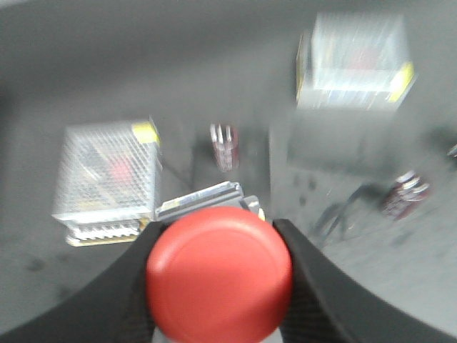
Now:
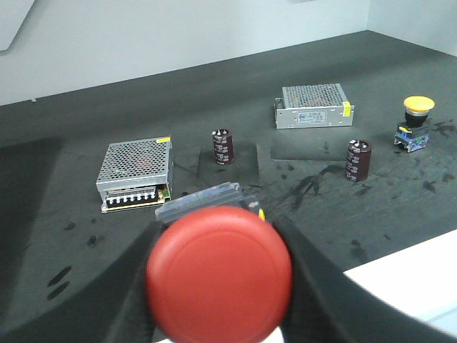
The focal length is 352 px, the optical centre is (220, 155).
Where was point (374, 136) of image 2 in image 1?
[425, 134]
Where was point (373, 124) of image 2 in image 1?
[427, 109]
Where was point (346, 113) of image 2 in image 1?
[395, 96]
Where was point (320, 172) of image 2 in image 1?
[349, 198]
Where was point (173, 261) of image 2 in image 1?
moved
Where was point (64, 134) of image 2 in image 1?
[20, 88]
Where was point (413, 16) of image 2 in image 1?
out of view
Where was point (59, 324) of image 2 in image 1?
on the gripper
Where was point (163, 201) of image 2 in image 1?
hidden
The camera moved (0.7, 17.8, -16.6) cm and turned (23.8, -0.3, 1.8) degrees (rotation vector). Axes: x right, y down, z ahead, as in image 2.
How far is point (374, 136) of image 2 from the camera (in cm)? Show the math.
Same point in image 1: (425, 134)
Lens distortion: small
Without the rotation = (425, 134) rotated by (-23.8, 0.3, -1.8) degrees = (442, 279)
Disparity in y = 279 − 136 = 143 px
Pixels from centre = 279 − 155 = 124 px
Depth = (focal length × move down − pixels from centre × move ahead) / disparity = (352 × 17.8 − 124 × (-16.6)) / 143 = (6265.6 − (-2058.4)) / 143 = 8324 / 143 = 58.2 cm
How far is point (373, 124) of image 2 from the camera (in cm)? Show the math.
Same point in image 1: (427, 109)
Lens distortion: small
Without the rotation = (427, 109) rotated by (-23.8, 0.3, -1.8) degrees = (436, 251)
Disparity in y = 251 − 124 = 127 px
Pixels from centre = 251 − 155 = 96 px
Depth = (focal length × move down − pixels from centre × move ahead) / disparity = (352 × 17.8 − 96 × (-16.6)) / 127 = (6265.6 − (-1593.6)) / 127 = 7859.2 / 127 = 61.9 cm
